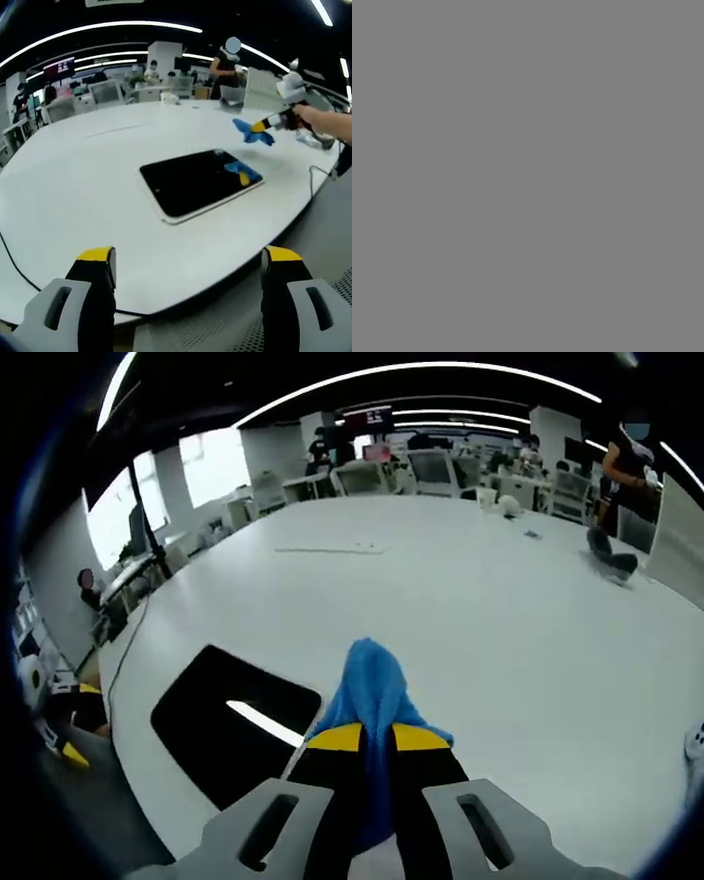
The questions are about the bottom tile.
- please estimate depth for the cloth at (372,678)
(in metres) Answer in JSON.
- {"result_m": 0.124}
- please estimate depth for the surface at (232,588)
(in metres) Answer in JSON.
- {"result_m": 0.425}
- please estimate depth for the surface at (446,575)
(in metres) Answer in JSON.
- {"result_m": 0.357}
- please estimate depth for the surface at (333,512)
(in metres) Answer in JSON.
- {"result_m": 0.786}
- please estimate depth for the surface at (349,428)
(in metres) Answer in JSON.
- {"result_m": 2.129}
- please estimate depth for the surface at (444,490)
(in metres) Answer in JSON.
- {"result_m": 1.495}
